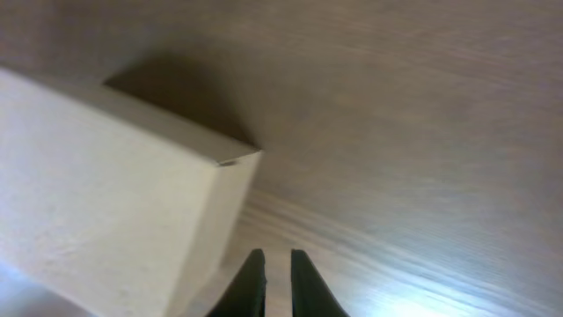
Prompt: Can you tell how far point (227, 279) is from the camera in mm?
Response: About 293 mm.

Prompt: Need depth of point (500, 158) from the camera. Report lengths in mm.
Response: About 231 mm.

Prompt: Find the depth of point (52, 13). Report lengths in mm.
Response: About 308 mm.

